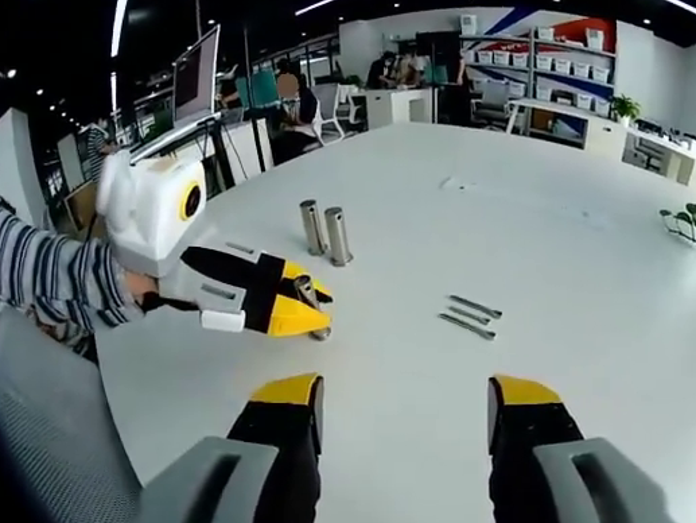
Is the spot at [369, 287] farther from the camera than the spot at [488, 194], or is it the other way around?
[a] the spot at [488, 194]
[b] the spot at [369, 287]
[a] the spot at [488, 194]
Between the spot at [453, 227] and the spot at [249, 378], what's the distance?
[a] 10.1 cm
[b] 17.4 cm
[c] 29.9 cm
[c] 29.9 cm
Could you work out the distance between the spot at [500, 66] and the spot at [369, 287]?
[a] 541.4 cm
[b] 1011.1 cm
[a] 541.4 cm
